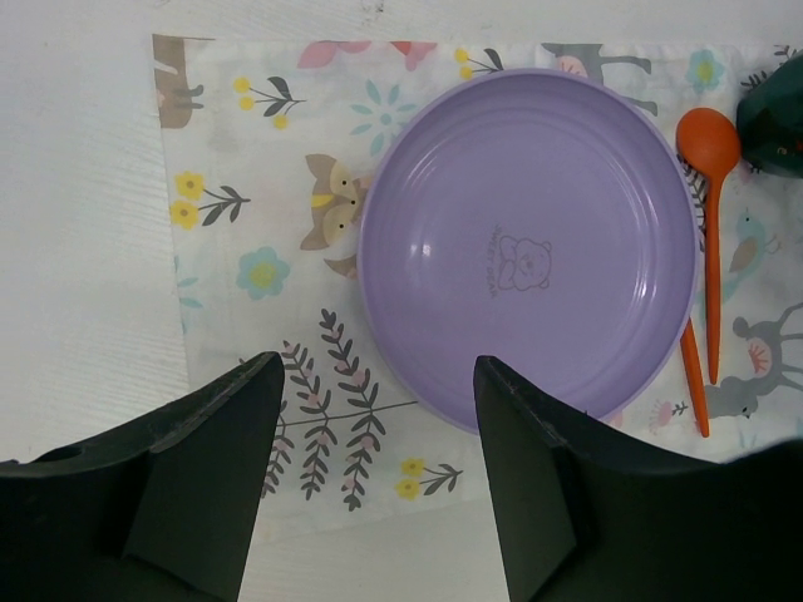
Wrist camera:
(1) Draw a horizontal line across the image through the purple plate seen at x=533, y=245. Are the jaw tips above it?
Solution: no
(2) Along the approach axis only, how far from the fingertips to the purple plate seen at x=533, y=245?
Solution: approximately 12.6 cm
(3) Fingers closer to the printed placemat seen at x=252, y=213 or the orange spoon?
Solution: the printed placemat
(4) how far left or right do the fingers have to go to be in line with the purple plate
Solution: right by 8.4 cm
